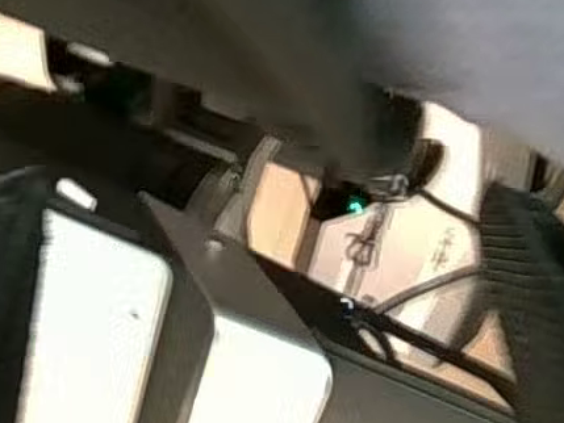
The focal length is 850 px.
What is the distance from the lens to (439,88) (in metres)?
0.198

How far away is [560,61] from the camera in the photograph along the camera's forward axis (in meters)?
0.174

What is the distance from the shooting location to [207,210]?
422mm

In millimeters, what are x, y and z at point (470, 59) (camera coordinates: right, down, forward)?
(39, -32, 183)

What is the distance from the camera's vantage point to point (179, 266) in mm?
357

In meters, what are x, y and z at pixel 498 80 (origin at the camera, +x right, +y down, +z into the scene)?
(0.046, -0.028, 0.186)

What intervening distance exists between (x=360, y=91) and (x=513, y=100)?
0.033 meters

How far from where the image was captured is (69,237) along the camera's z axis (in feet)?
1.162

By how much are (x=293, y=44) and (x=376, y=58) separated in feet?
0.097

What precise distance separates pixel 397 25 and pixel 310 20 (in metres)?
0.022

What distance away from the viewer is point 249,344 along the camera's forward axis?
33.3 cm

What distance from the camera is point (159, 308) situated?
35.5 cm

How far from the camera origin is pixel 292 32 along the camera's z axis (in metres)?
0.172

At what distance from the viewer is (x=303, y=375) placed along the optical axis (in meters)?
0.332

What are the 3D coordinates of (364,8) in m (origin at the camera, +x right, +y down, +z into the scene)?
(0.017, -0.043, 0.180)
